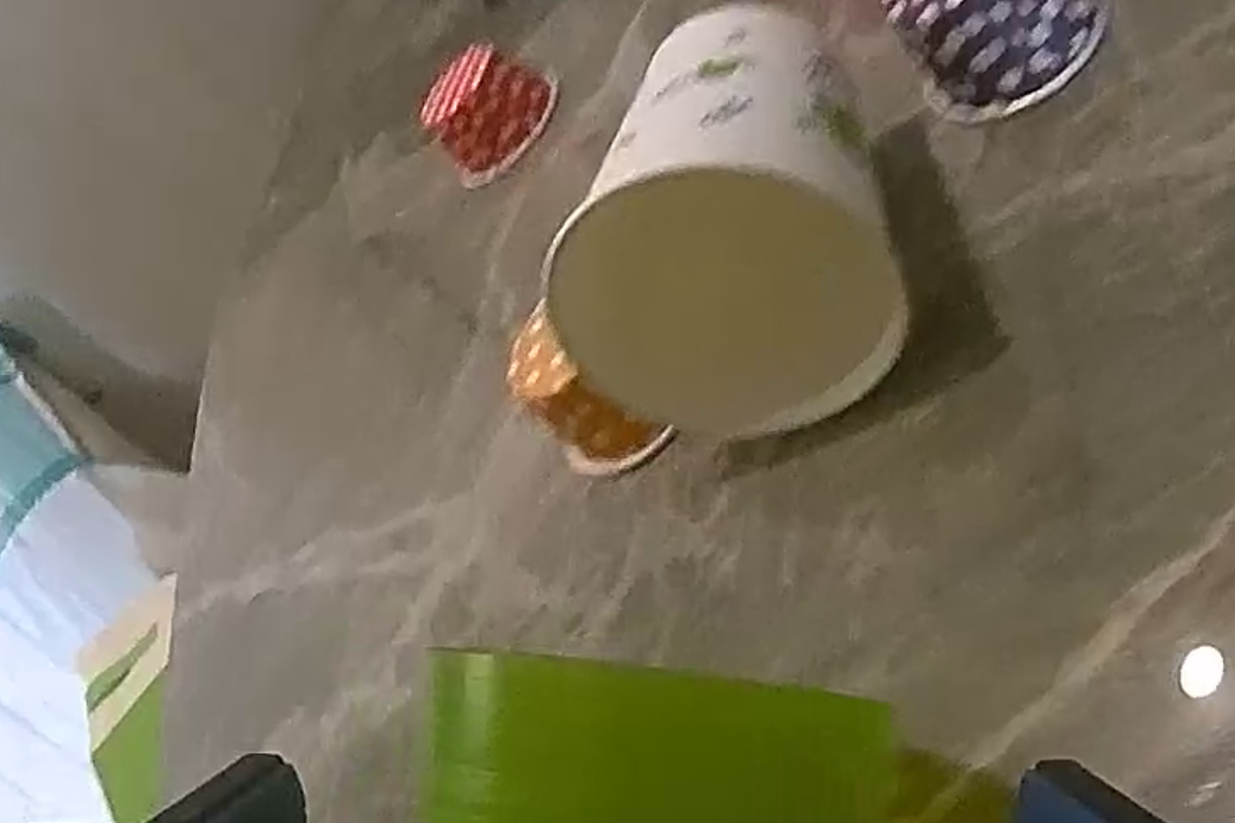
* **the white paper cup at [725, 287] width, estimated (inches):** 2.6
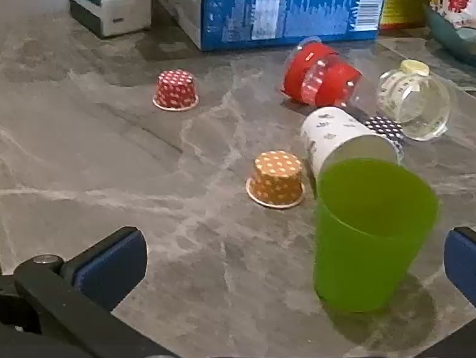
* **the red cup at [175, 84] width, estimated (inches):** 1.7
